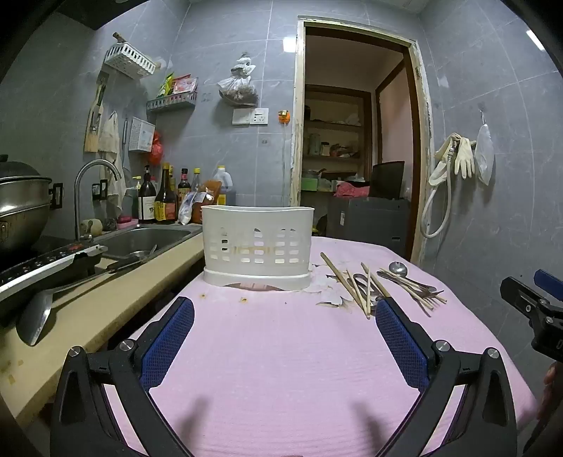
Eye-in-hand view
Where in the image can you see a sink?
(x=147, y=239)
If I'm looking through this camera, how far away is the point at (x=369, y=300), in cm? Reply in plain English.
The camera is 30.5 cm from the point at (x=369, y=300).
